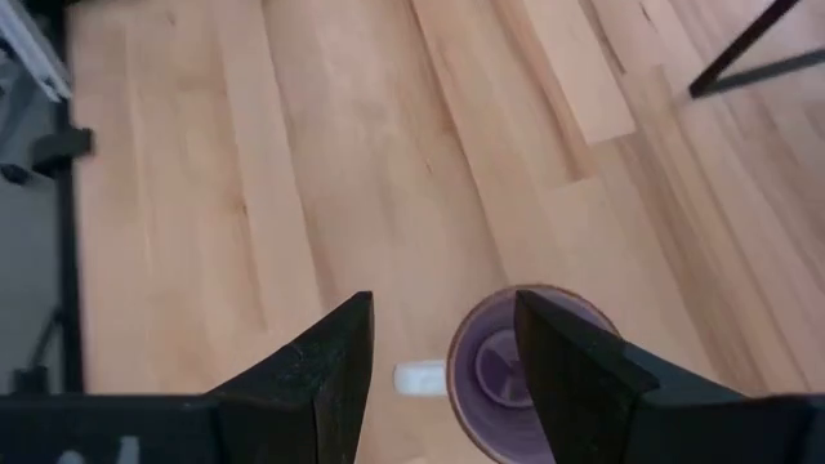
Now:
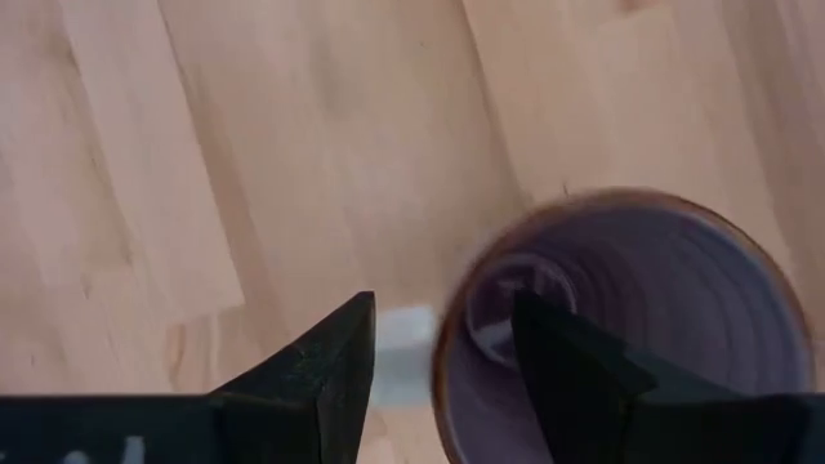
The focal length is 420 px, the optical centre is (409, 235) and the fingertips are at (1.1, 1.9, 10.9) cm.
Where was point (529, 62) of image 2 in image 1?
[513, 207]
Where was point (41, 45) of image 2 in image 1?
[228, 205]
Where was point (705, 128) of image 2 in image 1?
[631, 253]
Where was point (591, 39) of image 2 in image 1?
[551, 196]
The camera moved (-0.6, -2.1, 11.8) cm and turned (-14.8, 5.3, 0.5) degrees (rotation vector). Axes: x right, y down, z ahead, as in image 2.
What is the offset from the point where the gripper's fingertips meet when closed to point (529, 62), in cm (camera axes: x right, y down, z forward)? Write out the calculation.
In image 1: (513, 207)
Lens distortion: small
Without the rotation = (513, 207) rotated by (14.8, -5.3, -0.5) degrees = (476, 94)
Parallax in x = 476 - 529 = -53 px
Pixels from centre = 476 - 409 = 67 px
Depth = (focal length × move right - pixels from centre × move ahead) / parallax = (420 × (-0.6) - 67 × 11.8) / (-53) = (-252 - 790.6) / (-53) = -1042.6 / (-53) = 19.7 cm
Right of the camera = (x - centre x) × depth / focal length = (529 - 409) × 19.7 / 420 = 5.6 cm
Down from the camera = (y - centre y) × depth / focal length = (62 - 235) × 19.7 / 420 = -8.1 cm
Offset = (right, down, depth) - fingertips = (5.6, -8.1, 19.7) - (1.1, 1.9, 10.9) = (4.5, -10.0, 8.8) cm
Between the fingers? no
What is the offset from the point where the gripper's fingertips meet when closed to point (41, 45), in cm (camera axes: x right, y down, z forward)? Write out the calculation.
In image 1: (228, 205)
Lens distortion: small
Without the rotation = (228, 205) rotated by (14.8, -5.3, -0.5) degrees = (167, 89)
Parallax in x = 167 - 41 = 126 px
Pixels from centre = 167 - 409 = -242 px
Depth = (focal length × move right - pixels from centre × move ahead) / parallax = (420 × (-0.6) - (-242) × 11.8) / 126 = (-252 - (-2855.6)) / 126 = 2603.6 / 126 = 20.7 cm
Right of the camera ≈ -18.3 cm
Down from the camera ≈ -9.5 cm
Offset = (right, down, depth) - fingertips = (-18.3, -9.5, 20.7) - (1.1, 1.9, 10.9) = (-19.4, -11.4, 9.8) cm
Between the fingers? no
